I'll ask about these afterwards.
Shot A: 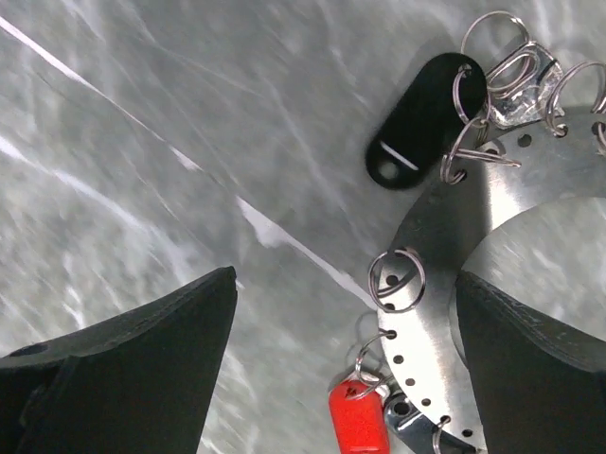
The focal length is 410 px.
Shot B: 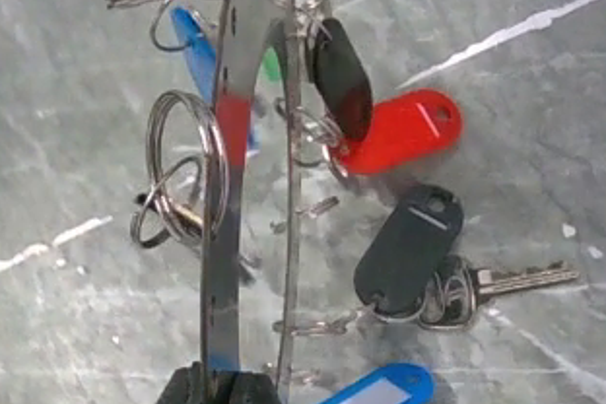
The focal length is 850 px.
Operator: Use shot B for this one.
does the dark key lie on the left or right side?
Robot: Right.
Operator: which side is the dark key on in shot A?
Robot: Right.
